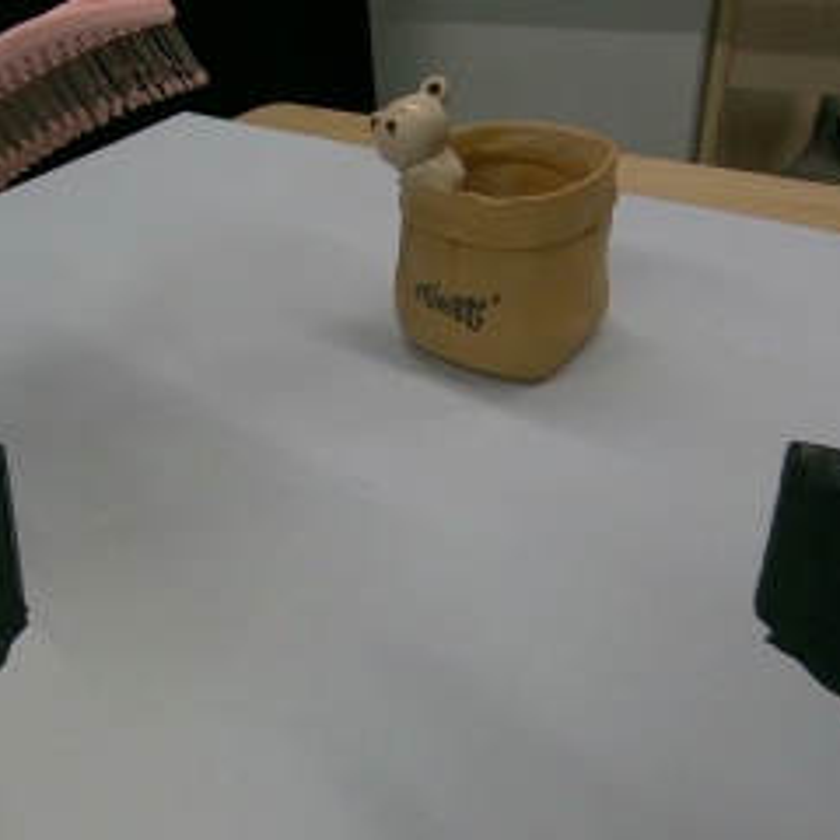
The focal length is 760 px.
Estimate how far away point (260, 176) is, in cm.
51.6
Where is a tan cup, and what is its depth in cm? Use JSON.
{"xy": [502, 264], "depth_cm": 26.5}
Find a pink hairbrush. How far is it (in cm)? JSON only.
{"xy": [92, 61], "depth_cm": 21.7}
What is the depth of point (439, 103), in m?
0.266
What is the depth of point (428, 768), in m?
0.187
